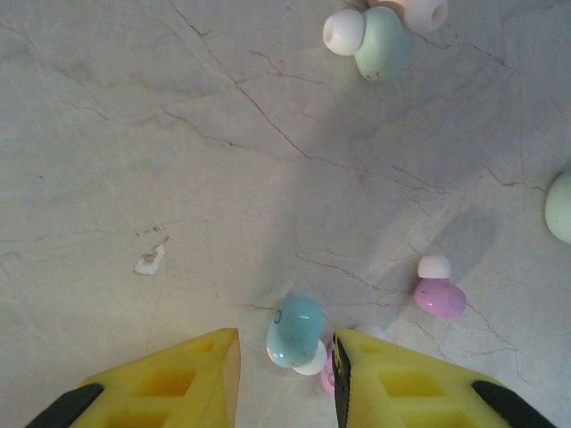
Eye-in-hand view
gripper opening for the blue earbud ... 15 mm
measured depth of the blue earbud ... 100 mm
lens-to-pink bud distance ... 120 mm
